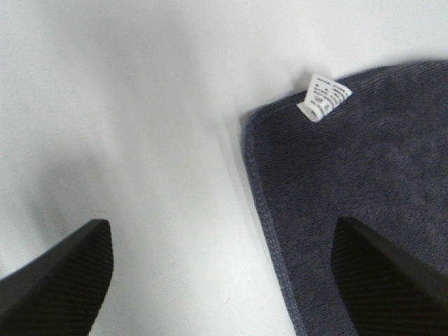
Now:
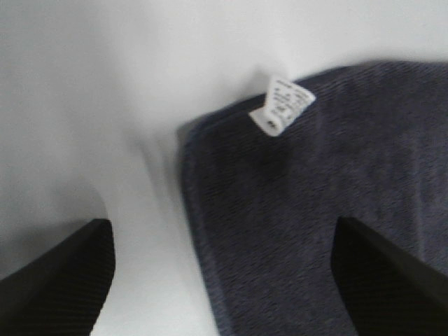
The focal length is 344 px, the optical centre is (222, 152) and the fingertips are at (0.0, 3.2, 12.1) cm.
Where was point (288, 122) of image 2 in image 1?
[326, 111]
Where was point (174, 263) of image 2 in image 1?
[241, 217]
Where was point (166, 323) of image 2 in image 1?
[236, 261]
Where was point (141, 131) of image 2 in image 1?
[213, 117]
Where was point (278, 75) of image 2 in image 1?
[319, 74]
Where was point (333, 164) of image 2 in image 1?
[377, 149]
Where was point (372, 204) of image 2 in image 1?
[418, 189]
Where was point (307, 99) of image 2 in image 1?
[344, 93]
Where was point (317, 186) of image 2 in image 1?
[361, 168]
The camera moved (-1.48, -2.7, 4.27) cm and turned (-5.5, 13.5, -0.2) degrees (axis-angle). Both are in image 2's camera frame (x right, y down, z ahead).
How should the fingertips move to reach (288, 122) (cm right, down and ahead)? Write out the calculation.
In image 1: (326, 111)
Lens distortion: small
Corrected for the turn = (326, 111) rotated by (5.5, -13.5, 0.2) degrees = (243, 80)
Disparity in x = 243 - 288 = -45 px
Pixels from centre = 243 - 222 = 21 px
Depth = (focal length * move right - pixels from centre * move ahead) / disparity = (344 * (-1.48) - 21 * 4.27) / (-45) = (-509.12 - 89.67) / (-45) = -598.79 / (-45) = 13.3 cm
Right of the camera = (x - centre x) * depth / focal length = (288 - 222) * 13.3 / 344 = 2.6 cm
Down from the camera = (y - centre y) * depth / focal length = (122 - 152) * 13.3 / 344 = -1.2 cm
Offset = (right, down, depth) - fingertips = (2.6, -1.2, 13.3) - (0.0, 3.2, 12.1) = (2.6, -4.4, 1.2) cm
Between the fingers? no
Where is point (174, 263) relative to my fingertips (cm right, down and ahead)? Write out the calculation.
In image 1: (241, 217)
Lens distortion: small
Corrected for the turn = (241, 217) rotated by (5.5, -13.5, 0.2) degrees = (159, 184)
Disparity in y = 184 - 263 = -79 px
Pixels from centre = 184 - 152 = 32 px
Depth = (focal length * move down - pixels from centre * move ahead) / disparity = (344 * (-2.7) - 32 * 4.27) / (-79) = (-928.8 - 136.64) / (-79) = -1065.44 / (-79) = 13.5 cm
Right of the camera = (x - centre x) * depth / focal length = (174 - 222) * 13.5 / 344 = -1.9 cm
Down from the camera = (y - centre y) * depth / focal length = (263 - 152) * 13.5 / 344 = 4.4 cm
Offset = (right, down, depth) - fingertips = (-1.9, 4.4, 13.5) - (0.0, 3.2, 12.1) = (-1.9, 1.2, 1.4) cm
Between the fingers? maybe
